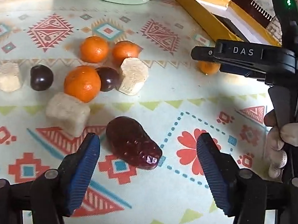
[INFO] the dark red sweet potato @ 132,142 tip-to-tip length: 5.0 cm
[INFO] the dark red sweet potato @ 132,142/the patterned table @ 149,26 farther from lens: the patterned table
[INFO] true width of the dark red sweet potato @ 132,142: 3.0 cm
